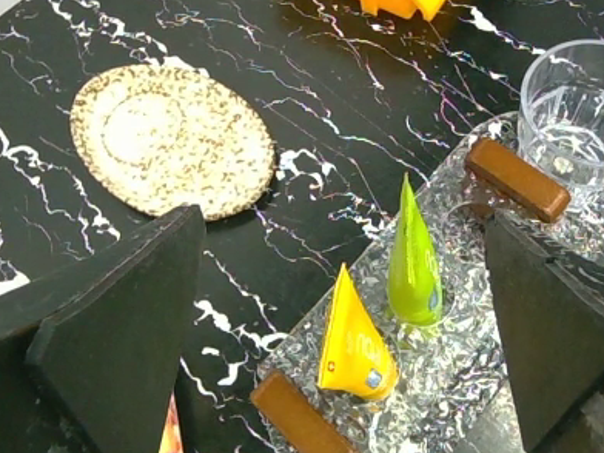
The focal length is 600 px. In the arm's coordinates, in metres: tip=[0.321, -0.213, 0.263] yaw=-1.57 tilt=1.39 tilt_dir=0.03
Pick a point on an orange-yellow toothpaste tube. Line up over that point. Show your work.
Orange-yellow toothpaste tube: at (355, 348)
Where the gripper would land: (383, 350)
Offset right in the picture ≈ -0.009 m
Offset up in the picture ≈ -0.007 m
Picture right, in the arm's axes = (cos(yaw), sin(yaw)) = (cos(-1.57), sin(-1.57)) = (0.001, -1.000)
Picture up, in the arm's axes = (-sin(yaw), cos(yaw)) = (1.000, 0.001)
Move = offset right × picture right + offset up × picture up = -0.009 × (0.001, -1.000) + (-0.007) × (1.000, 0.001) = (-0.007, 0.009) m
New position = tip + move = (0.321, -0.213) + (-0.007, 0.009) = (0.314, -0.204) m
Length of the move = √((-0.007)² + 0.009²) = 0.011 m
Lined up before the move (within 0.02 m)? 0.011 < 0.02, so yes
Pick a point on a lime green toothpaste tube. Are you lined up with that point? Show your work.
Lime green toothpaste tube: at (412, 261)
Where the gripper would land: (383, 350)
Offset right in the picture ≈ 0.016 m
Offset up in the picture ≈ 0.025 m
Picture right, in the arm's axes = (cos(yaw), sin(yaw)) = (cos(-1.57), sin(-1.57)) = (0.001, -1.000)
Picture up, in the arm's axes = (-sin(yaw), cos(yaw)) = (1.000, 0.001)
Move = offset right × picture right + offset up × picture up = 0.016 × (0.001, -1.000) + 0.025 × (1.000, 0.001) = (0.025, -0.016) m
New position = tip + move = (0.321, -0.213) + (0.025, -0.016) = (0.346, -0.229) m
Length of the move = √(0.025² + (-0.016)²) = 0.030 m
Lined up (within 0.02 m)? 0.030 ≥ 0.02, so no
